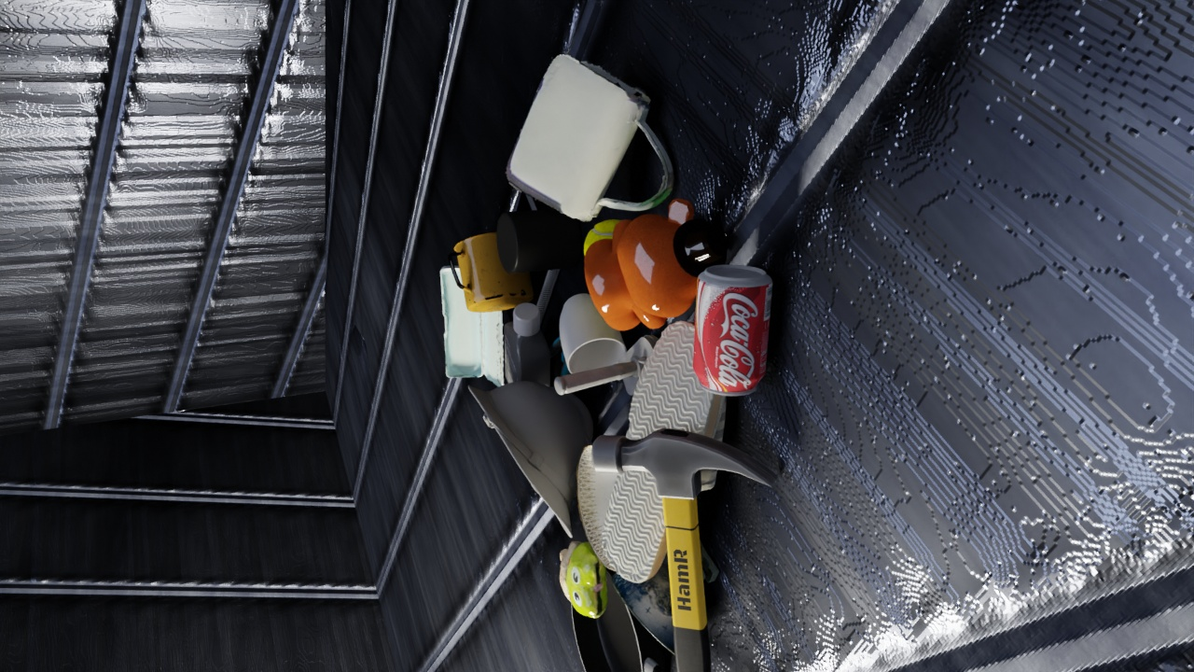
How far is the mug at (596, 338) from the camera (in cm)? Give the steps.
Edges: (579, 293), (598, 368)
Physical size ~ 9.3 cm
Size in the image = sqrt((598 - 579)**2 + (368 - 293)**2) = 77 px
Focal length ~ 860 px
Depth = focal length * physical size / size in the image = 860 * 9.3 / 77 = 103.9 cm
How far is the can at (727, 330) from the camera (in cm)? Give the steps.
Edges: (735, 265), (727, 396)
Physical size ~ 11.4 cm
Size in the image = sqrt((735 - 727)**2 + (396 - 265)**2) = 131 px
Depth = focal length * physical size / size in the image = 860 * 11.4 / 131 = 74.8 cm
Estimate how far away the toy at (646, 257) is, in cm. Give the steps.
Edges: (583, 257), (725, 257)
Physical size ~ 13.7 cm
Size in the image = 725 - 583 = 142 px
Depth = focal length * physical size / size in the image = 860 * 13.7 / 142 = 83.0 cm
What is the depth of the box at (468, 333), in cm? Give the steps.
Edges: (449, 267), (455, 378)
Physical size ~ 18.8 cm
Size in the image = sqrt((455 - 449)**2 + (378 - 267)**2) = 111 px
Depth = focal length * physical size / size in the image = 860 * 18.8 / 111 = 145.7 cm
